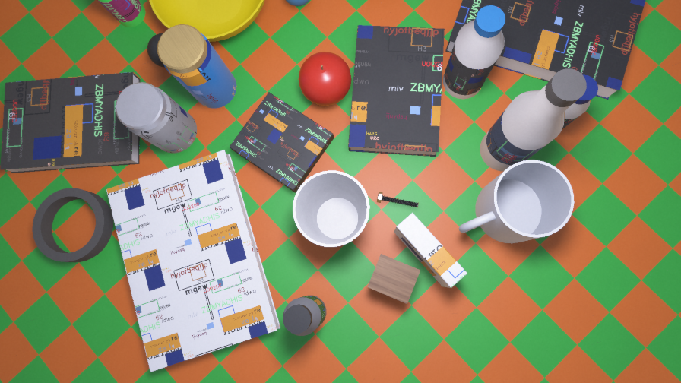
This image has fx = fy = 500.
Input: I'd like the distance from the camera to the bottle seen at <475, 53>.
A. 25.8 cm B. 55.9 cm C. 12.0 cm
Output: B
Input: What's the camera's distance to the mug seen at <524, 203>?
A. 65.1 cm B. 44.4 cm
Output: A
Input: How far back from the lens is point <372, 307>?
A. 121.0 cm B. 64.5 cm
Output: B
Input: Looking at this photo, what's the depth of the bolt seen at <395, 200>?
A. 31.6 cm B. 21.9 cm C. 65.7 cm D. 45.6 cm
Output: C
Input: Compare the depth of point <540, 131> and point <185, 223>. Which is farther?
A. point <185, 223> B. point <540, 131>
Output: A
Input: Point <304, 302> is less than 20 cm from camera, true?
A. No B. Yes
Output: A
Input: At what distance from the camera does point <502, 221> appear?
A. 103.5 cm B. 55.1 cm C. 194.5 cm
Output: B
